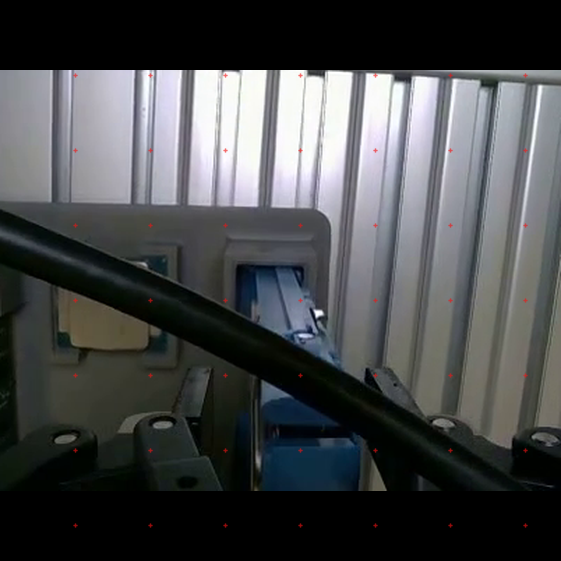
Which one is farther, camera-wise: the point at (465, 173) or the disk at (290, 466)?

The point at (465, 173)

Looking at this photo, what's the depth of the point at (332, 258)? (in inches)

10.6 inches

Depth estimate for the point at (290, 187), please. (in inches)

10.3 inches

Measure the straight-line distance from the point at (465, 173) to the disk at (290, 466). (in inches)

7.7 inches

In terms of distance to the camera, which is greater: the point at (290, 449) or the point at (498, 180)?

The point at (498, 180)

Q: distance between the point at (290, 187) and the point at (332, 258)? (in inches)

1.6 inches

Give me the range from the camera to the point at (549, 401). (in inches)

11.3 inches

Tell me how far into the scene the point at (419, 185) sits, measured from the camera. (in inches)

10.4 inches

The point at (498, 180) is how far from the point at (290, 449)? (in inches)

7.9 inches

